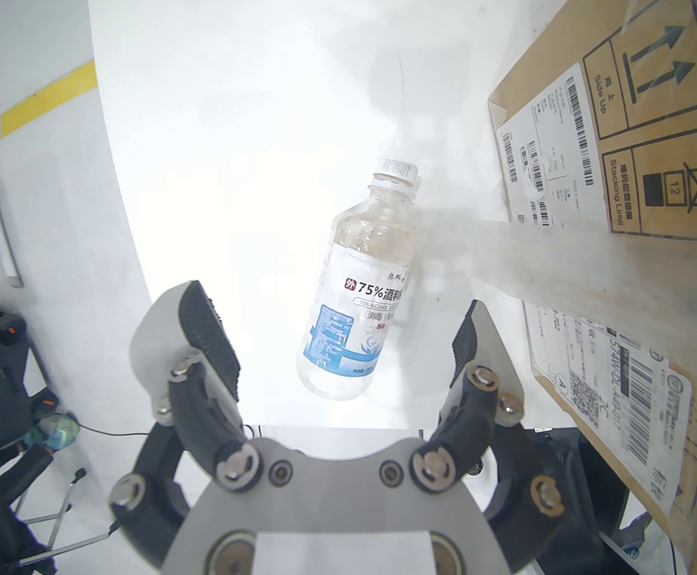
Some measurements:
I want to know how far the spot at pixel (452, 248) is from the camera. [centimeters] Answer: about 21.6 cm
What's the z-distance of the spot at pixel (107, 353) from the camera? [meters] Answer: about 1.147 m
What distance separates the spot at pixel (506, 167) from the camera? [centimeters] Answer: about 18.9 cm
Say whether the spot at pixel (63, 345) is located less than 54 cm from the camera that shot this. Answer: no
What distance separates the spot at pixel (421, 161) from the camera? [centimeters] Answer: about 20.2 cm
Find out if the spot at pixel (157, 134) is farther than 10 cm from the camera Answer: yes
